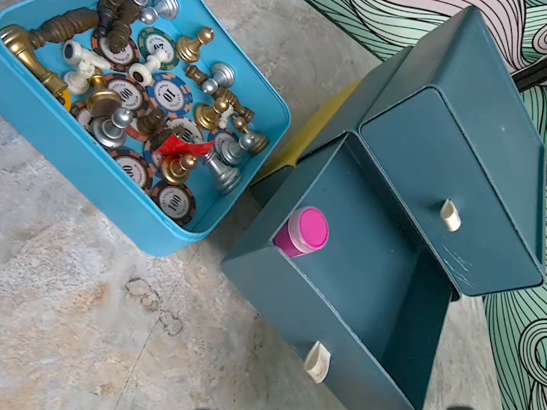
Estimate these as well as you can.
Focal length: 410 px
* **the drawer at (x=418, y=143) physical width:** 0.073 meters
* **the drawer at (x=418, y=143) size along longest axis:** 0.182 meters
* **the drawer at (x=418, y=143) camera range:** 0.312 meters
